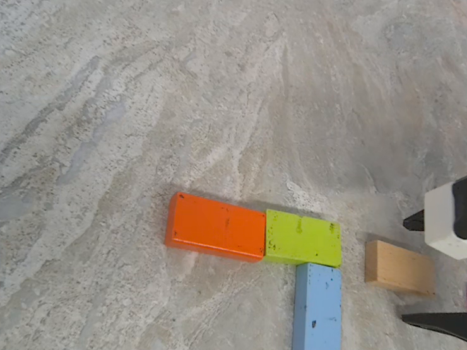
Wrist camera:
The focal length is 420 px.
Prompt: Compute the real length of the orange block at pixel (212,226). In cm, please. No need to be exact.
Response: About 6 cm.

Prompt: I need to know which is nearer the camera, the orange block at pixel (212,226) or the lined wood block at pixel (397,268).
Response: The orange block.

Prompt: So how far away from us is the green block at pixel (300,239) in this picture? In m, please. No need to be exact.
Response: About 0.29 m.

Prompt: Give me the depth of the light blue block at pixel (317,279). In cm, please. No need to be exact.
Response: About 28 cm.

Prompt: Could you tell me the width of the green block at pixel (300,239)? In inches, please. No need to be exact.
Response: About 1 in.

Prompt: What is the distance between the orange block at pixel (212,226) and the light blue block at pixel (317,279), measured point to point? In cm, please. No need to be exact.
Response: About 8 cm.

